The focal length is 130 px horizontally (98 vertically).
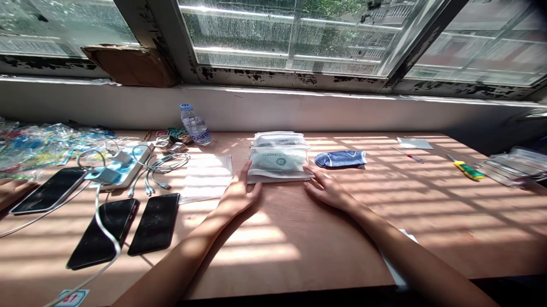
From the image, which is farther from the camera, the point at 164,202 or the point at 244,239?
the point at 164,202

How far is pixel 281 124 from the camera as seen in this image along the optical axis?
0.608m

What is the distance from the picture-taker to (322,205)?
1.204 feet

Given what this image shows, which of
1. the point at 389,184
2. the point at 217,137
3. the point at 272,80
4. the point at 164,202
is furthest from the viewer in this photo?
the point at 217,137

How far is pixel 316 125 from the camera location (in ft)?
2.035

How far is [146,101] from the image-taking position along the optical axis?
48.6cm

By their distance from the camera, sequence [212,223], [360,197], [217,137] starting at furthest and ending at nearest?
[217,137], [360,197], [212,223]

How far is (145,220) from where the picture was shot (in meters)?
0.318

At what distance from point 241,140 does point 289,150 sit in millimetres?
248

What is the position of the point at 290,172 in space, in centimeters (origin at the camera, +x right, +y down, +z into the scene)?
(5.1, 7.2, 39.6)

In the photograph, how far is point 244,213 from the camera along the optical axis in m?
0.343

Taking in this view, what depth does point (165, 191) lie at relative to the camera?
1.250ft

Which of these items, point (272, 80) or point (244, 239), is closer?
point (244, 239)

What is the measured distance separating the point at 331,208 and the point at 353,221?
0.193 feet

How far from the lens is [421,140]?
24.24 inches

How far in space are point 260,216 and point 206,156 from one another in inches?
12.97

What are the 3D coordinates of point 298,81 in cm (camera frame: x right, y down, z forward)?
(9.8, -36.7, 51.4)

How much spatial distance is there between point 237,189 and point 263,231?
140mm

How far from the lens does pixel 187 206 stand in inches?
13.91

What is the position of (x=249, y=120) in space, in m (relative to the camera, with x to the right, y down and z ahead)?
(-0.103, -0.194, 0.583)

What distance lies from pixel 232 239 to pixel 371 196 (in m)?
0.396

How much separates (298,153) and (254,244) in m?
0.315
